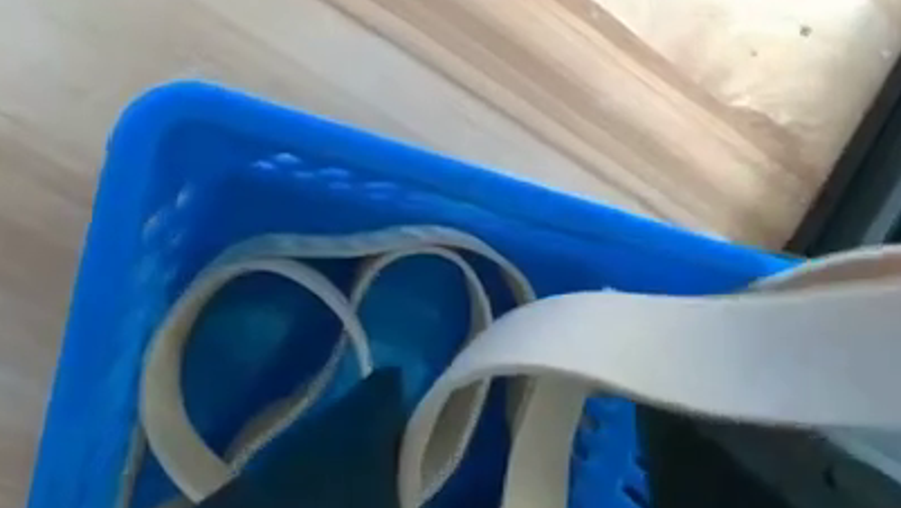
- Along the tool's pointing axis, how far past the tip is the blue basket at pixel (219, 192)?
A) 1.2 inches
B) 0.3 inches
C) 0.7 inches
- A
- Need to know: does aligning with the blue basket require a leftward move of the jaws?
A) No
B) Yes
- B
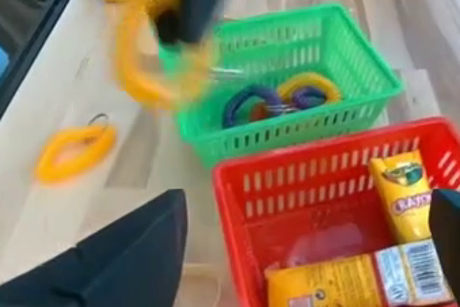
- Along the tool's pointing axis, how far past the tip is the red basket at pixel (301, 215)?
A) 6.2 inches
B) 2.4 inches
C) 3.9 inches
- A
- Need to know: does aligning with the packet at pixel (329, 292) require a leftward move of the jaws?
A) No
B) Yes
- A
